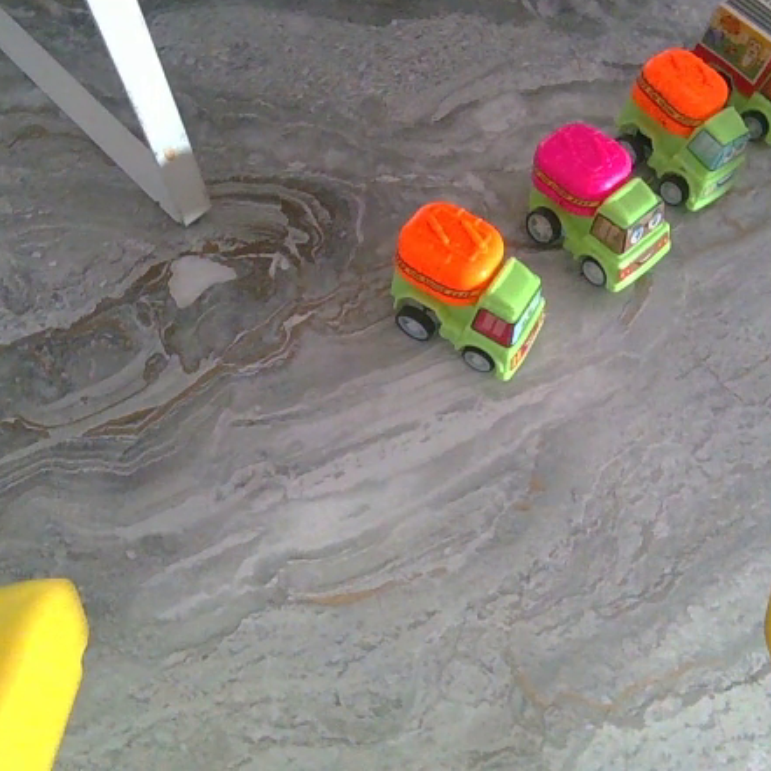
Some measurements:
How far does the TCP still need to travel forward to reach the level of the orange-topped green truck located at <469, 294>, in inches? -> 4.6 inches
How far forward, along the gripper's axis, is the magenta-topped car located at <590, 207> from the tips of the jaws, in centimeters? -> 14.9 centimeters
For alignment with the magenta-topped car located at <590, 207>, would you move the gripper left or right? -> right
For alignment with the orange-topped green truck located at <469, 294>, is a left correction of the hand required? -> no
